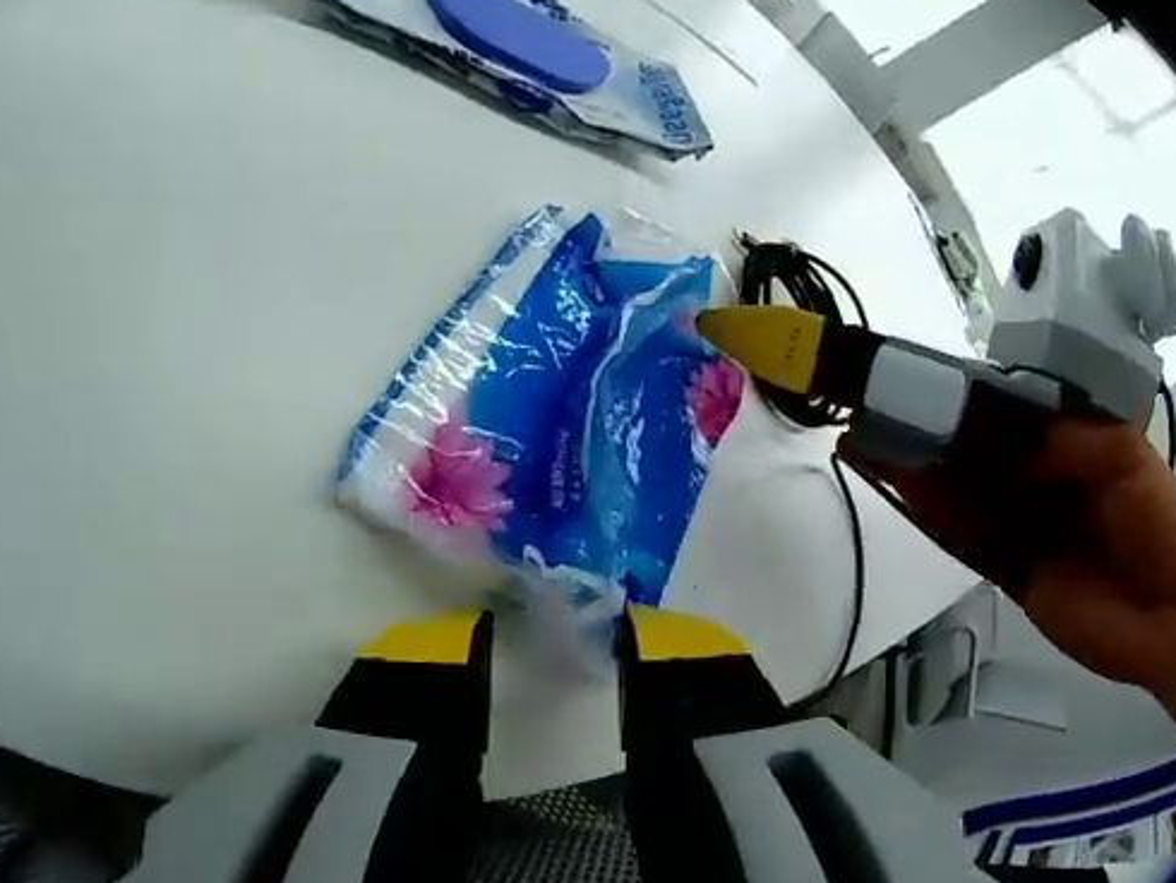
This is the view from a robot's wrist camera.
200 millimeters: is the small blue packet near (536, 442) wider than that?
No
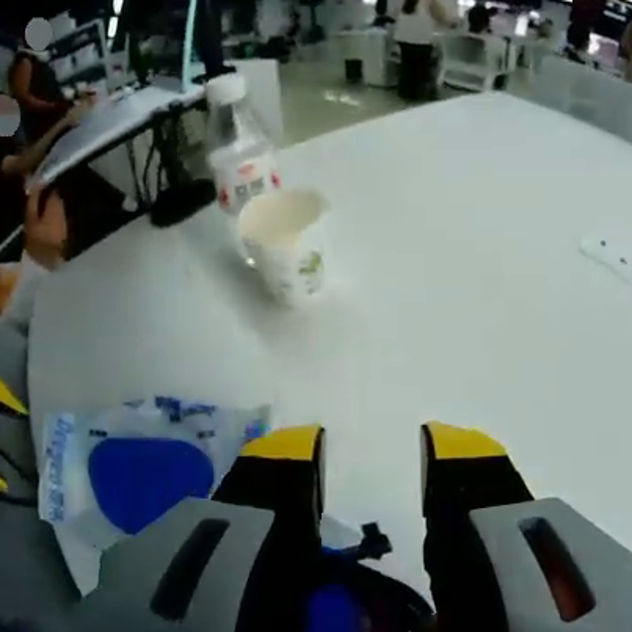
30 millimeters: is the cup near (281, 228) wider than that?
Yes
